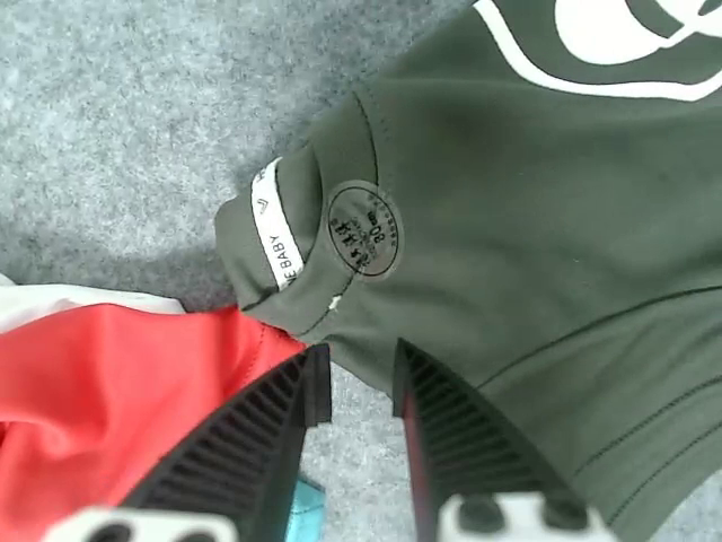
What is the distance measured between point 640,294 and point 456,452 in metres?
0.131

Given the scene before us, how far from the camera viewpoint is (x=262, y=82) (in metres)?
0.174

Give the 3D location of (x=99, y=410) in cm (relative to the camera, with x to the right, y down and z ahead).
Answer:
(-8.7, 4.6, 17.2)

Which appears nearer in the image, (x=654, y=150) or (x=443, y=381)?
(x=443, y=381)

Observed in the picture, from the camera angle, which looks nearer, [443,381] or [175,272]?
[443,381]

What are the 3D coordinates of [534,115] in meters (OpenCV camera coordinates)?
(0.055, -0.049, 0.162)

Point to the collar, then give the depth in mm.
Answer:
[339, 243], 165 mm

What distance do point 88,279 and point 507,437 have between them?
0.168 metres

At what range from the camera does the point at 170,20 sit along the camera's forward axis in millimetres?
168

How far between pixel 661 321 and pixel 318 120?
14.7 cm

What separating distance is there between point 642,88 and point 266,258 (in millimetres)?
137

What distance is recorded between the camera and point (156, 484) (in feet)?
0.272

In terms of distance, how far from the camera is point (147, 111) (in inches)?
6.97

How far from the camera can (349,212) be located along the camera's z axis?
0.537ft

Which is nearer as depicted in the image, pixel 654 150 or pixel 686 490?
pixel 654 150

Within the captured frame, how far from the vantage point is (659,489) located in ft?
0.721

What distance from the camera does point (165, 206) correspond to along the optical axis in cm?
18.7

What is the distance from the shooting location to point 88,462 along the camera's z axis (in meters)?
0.168
